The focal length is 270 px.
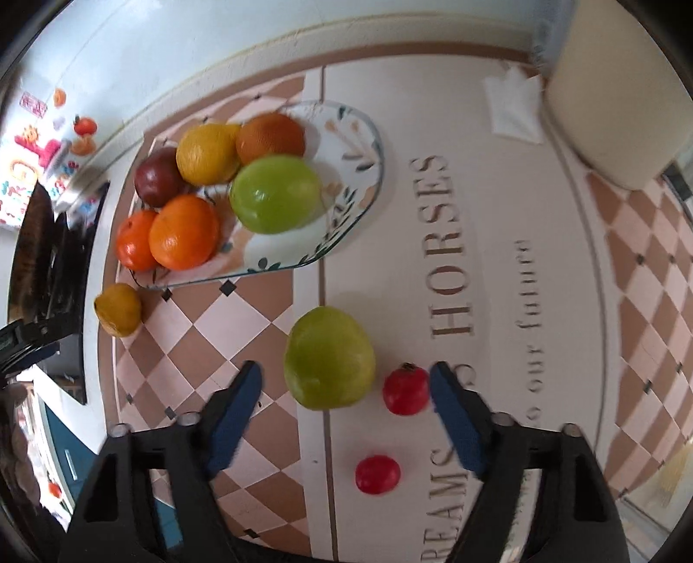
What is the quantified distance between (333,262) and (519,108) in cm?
22.7

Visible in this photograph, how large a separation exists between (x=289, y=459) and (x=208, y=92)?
0.463m

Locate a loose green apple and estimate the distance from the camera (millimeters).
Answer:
(329, 357), 135 millimeters

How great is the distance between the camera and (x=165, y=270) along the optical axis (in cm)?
21.5

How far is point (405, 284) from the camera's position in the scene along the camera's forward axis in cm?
17.8

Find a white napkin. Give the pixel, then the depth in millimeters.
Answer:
(515, 104), 160 millimeters

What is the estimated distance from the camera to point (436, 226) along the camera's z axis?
0.587 ft

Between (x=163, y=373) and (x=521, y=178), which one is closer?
(x=521, y=178)

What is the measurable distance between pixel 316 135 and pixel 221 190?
0.102 meters

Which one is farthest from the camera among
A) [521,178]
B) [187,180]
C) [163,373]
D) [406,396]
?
[163,373]

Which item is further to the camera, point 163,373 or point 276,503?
point 163,373

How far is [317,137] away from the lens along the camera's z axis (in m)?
0.202

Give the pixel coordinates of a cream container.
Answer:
(606,86)

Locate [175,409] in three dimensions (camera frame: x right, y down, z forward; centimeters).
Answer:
(-16.5, 11.2, 20.5)

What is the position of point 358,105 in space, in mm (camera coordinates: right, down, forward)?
(14, -182, 212)

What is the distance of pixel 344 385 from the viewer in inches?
5.24

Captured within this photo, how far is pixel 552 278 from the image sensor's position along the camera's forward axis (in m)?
0.153

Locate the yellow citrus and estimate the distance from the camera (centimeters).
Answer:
[117, 309], 19.2 centimeters

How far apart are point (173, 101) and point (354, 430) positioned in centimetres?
48.4

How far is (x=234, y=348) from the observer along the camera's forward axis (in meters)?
0.199

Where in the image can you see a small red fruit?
(406, 389)

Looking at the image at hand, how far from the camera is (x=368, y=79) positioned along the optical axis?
0.218m
